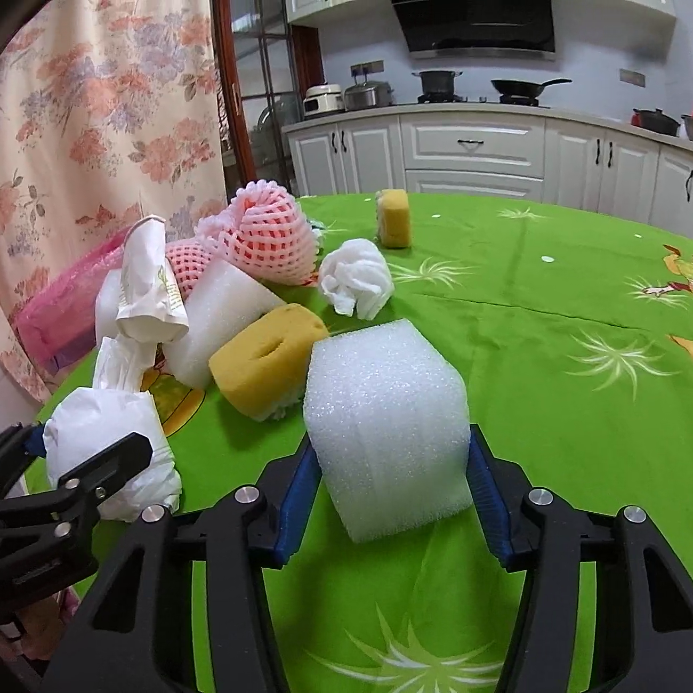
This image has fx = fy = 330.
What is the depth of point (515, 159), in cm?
131.7
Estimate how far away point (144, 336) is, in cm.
16.3
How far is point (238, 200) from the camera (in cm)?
20.5
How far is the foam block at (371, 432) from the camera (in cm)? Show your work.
Real size ≈ 5.2 cm
Opposite edges: (315, 449), (466, 404)
Apparent size = sqrt((466 - 315)^2 + (449 - 404)^2) = 158 px
Distance from the camera = focal length * real size / apparent size = 330 * 5.2 / 158 = 10.9 cm
